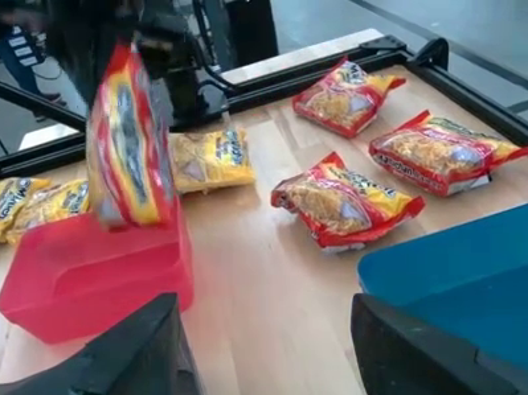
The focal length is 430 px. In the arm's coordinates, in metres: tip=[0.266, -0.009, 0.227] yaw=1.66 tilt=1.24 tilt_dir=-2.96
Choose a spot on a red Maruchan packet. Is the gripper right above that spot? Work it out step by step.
Red Maruchan packet: pixel (350, 210)
Spot straight below the gripper: below the image
Gap right in the image ≈ 0.051 m
Gap up in the image ≈ 0.260 m
Image right, in the arm's axes = (cos(yaw), sin(yaw)) = (cos(1.66), sin(1.66)) = (-0.089, 0.996)
Image up, in the arm's axes = (-sin(yaw), cos(yaw)) = (-0.996, -0.089)
Move = gap right × image right + gap up × image up = 0.051 × (-0.089, 0.996) + 0.260 × (-0.996, -0.089) = (-0.263, 0.028) m
Goal = tip + move = (0.266, -0.009) + (-0.263, 0.028) = (0.003, 0.019) m
Distance to move = √((-0.263)² + 0.028²) = 0.264 m
Lined up (within 0.02 m)? 0.264 ≥ 0.02, so no
